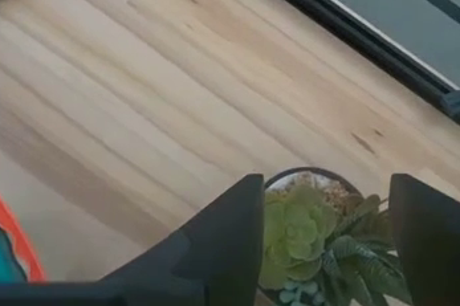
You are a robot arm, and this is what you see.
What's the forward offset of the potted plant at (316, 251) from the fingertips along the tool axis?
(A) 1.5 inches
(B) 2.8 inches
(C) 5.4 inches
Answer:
(C) 5.4 inches
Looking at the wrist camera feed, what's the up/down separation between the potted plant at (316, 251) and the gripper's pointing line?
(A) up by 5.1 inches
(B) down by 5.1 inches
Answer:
(B) down by 5.1 inches
